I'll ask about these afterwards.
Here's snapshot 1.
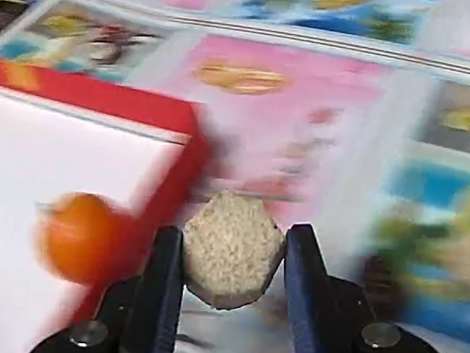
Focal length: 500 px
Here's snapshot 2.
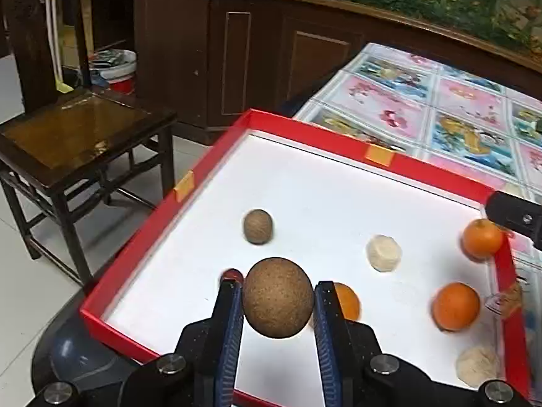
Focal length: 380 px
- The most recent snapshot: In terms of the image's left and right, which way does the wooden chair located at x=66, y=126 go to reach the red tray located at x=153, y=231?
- Right.
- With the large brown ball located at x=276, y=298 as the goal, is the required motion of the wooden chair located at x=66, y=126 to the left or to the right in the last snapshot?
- Right.
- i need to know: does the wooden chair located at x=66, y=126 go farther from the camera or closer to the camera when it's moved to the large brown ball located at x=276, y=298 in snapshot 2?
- Closer.
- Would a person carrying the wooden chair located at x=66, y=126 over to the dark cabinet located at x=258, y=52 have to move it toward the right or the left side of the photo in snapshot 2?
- Right.
